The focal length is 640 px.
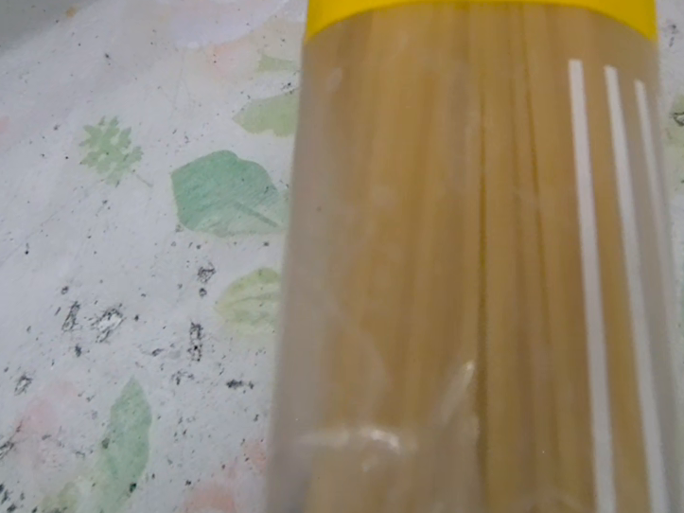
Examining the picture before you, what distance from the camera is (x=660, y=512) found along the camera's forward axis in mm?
67

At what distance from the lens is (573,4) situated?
92mm

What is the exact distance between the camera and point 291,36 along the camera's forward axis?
0.857ft

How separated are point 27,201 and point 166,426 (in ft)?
0.376

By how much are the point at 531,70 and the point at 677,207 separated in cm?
12.1

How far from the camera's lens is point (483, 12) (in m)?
0.093

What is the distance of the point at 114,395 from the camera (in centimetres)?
24.0

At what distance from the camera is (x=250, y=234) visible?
239 mm

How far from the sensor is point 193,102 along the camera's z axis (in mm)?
270

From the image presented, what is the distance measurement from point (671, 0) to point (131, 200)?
214 millimetres

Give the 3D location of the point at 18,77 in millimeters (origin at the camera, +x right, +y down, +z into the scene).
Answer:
(-142, -79, 315)

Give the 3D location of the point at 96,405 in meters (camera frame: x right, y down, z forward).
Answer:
(-0.077, 0.043, 0.242)

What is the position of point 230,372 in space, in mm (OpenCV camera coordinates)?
(-33, 33, 225)

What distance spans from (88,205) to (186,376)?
0.084m

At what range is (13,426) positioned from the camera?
9.95 inches

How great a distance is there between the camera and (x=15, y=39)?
326mm
